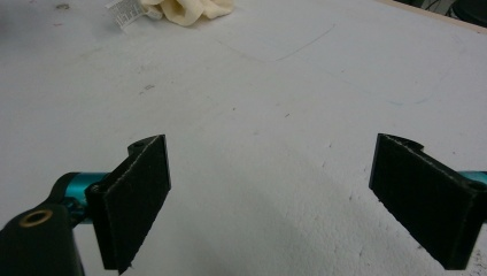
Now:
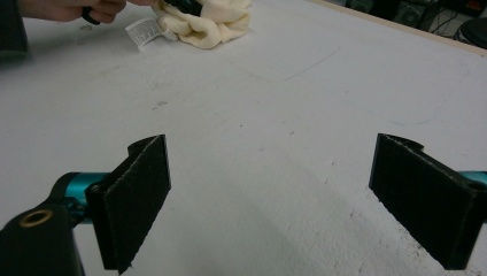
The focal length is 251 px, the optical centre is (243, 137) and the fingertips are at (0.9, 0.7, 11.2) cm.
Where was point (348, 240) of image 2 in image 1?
[348, 224]
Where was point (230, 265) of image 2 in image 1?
[227, 254]
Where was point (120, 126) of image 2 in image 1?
[105, 113]
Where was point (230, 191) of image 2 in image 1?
[224, 177]
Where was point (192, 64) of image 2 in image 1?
[179, 45]
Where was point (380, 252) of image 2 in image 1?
[380, 235]
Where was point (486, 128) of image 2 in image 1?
[483, 106]
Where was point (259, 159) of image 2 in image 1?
[253, 143]
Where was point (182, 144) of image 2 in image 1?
[172, 130]
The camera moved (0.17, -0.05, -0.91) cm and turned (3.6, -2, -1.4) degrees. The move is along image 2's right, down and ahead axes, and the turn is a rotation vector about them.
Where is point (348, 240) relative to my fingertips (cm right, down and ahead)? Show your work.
Match in image 1: (348, 224)
Lens distortion: small, but there's too little parallax to triangulate reliably
Depth ≈ 14.7 cm
Right of the camera = (x - centre x) · depth / focal length = (348 - 243) · 14.7 / 251 = 6.1 cm
Down from the camera = (y - centre y) · depth / focal length = (240 - 137) · 14.7 / 251 = 6.0 cm
From the fingertips = (right, down, depth) - fingertips = (6.1, 6.0, 14.7) - (0.9, 0.7, 11.2) = (5.2, 5.3, 3.5) cm
Would closing now pinch that exact spot? no
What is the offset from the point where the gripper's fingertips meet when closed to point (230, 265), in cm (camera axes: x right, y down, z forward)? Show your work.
Match in image 1: (227, 254)
Lens distortion: small
With the camera's turn undone = (227, 254) rotated by (-3.6, 2, 1.4) degrees = (232, 273)
Shift in y = 273 - 265 = 8 px, too small to triangulate
Depth ≈ 13.8 cm
Right of the camera = (x - centre x) · depth / focal length = (230 - 243) · 13.8 / 251 = -0.7 cm
Down from the camera = (y - centre y) · depth / focal length = (265 - 137) · 13.8 / 251 = 7.0 cm
From the fingertips = (right, down, depth) - fingertips = (-0.7, 7.0, 13.8) - (0.9, 0.7, 11.2) = (-1.6, 6.3, 2.6) cm
Would closing now pinch that exact spot? no
